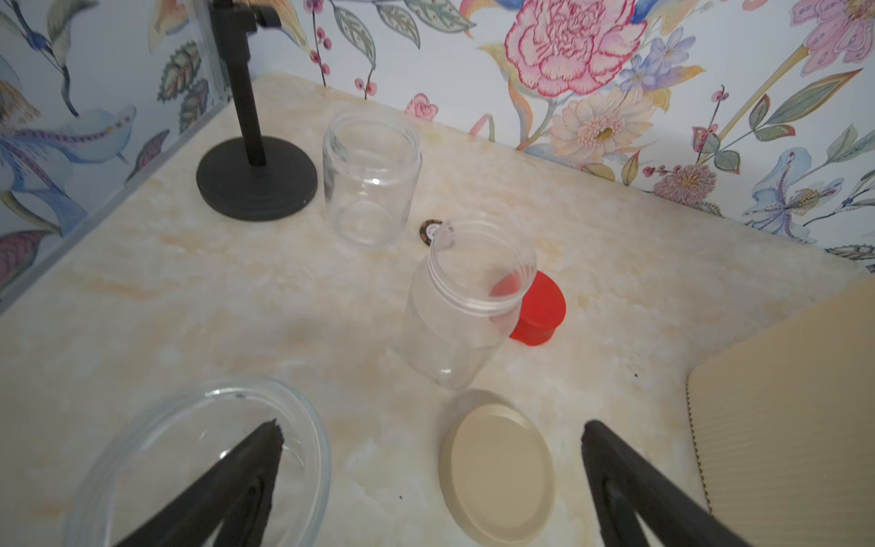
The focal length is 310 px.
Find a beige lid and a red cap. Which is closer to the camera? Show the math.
Beige lid: at (497, 468), depth ≈ 21.2 cm
Red cap: at (538, 308), depth ≈ 29.0 cm
Depths: 21.2 < 29.0
Closer: beige lid
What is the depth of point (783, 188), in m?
0.490
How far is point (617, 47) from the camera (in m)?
0.384
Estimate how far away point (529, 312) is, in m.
0.286
